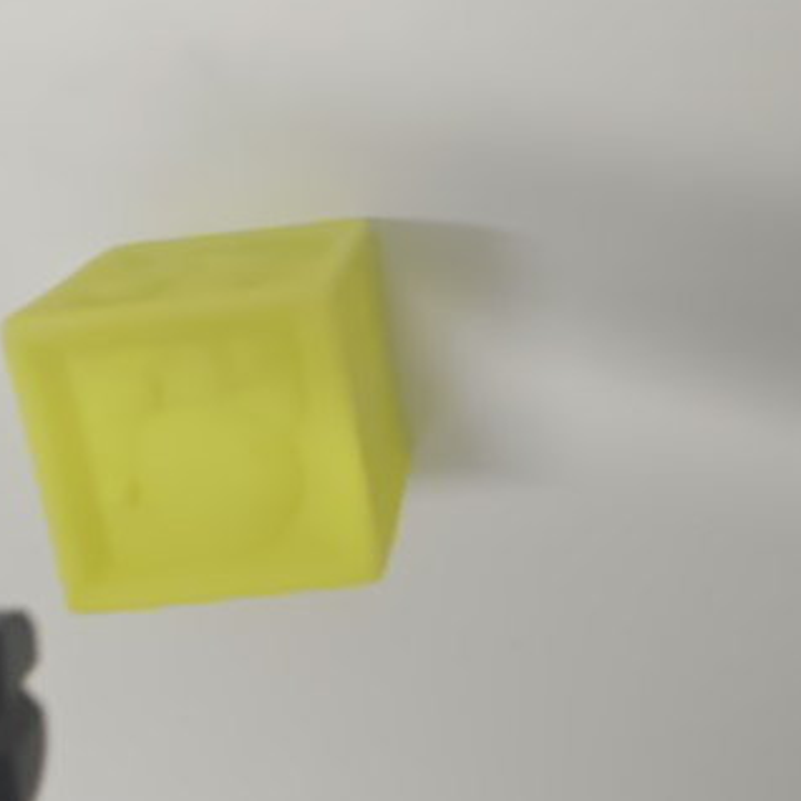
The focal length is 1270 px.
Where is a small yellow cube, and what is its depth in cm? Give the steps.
Pixel: (205, 376)
Edges: (28, 439), (396, 397)
Size in pixels = √((396 - 28)² + (439 - 397)²) = 370 px
Actual size ≈ 6.8 cm
Depth = focal length · actual size / size in pixels = 1270 · 6.8 / 370 = 23.3 cm
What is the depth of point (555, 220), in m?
0.256
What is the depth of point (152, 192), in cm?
25.4
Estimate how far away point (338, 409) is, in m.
0.214
